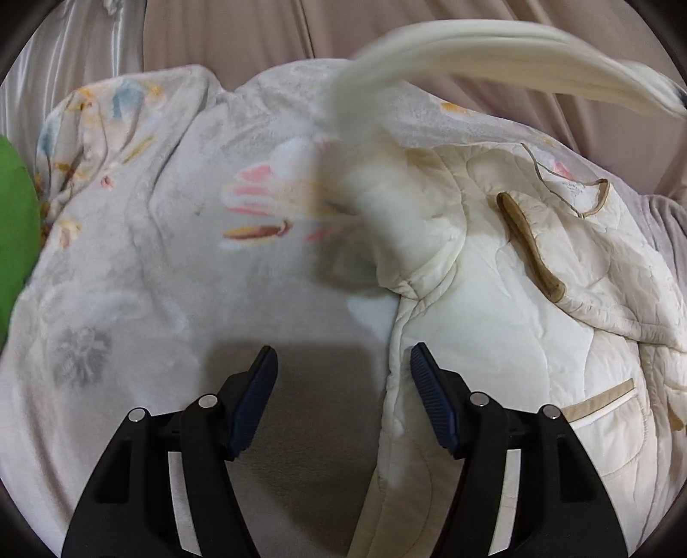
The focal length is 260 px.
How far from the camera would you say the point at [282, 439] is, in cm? Around 11 centimetres
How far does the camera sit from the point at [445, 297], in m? Around 0.15 metres
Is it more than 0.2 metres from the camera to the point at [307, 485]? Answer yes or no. No
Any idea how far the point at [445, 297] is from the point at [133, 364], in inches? Around 8 inches
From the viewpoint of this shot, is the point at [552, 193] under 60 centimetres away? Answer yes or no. Yes
